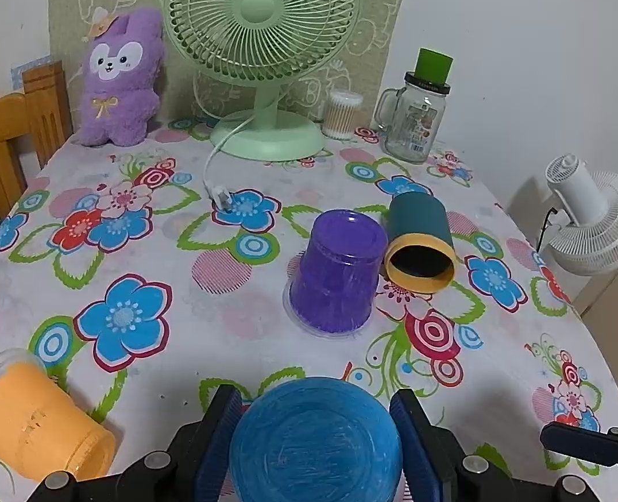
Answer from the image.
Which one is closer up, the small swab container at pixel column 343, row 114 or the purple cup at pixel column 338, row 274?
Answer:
purple cup
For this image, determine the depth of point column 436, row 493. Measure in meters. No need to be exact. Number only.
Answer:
0.06
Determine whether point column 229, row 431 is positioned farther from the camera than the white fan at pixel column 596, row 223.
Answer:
No
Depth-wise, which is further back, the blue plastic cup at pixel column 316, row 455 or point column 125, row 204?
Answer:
point column 125, row 204
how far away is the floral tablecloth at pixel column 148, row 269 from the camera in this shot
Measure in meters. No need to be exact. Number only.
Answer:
0.30
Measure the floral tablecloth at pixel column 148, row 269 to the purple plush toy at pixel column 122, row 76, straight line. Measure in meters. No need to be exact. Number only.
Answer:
0.33
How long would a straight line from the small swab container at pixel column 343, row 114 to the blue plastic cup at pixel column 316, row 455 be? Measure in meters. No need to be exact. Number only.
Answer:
0.54
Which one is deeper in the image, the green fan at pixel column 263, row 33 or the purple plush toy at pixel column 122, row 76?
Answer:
purple plush toy
